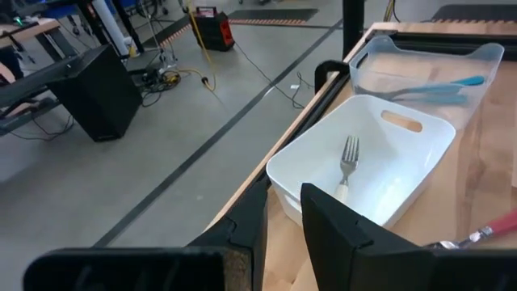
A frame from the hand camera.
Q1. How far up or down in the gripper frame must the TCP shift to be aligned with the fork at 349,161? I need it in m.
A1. 0.09 m down

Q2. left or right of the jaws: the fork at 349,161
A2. right

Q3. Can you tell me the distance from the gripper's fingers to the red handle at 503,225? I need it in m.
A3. 0.31 m

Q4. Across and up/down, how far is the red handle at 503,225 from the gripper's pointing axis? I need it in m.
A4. 0.25 m to the right, 0.12 m down

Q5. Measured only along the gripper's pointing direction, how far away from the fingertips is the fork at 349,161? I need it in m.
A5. 0.26 m

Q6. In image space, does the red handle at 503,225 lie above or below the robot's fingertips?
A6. below

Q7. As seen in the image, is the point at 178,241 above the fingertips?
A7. no

